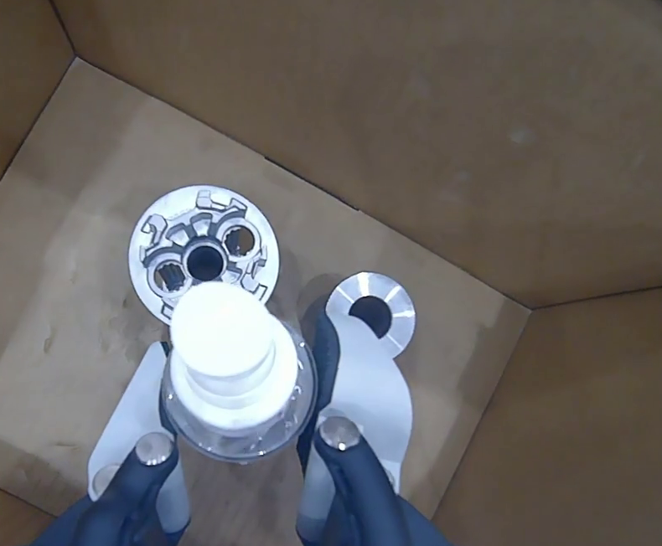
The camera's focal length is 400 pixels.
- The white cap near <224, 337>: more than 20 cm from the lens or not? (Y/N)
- N.
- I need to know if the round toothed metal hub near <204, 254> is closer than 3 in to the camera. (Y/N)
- N.
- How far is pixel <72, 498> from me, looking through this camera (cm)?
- 17.1 cm.
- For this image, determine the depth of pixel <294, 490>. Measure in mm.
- 203 mm.
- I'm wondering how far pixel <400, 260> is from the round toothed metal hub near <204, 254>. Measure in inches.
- 4.6 in.
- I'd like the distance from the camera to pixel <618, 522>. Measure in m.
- 0.142 m.
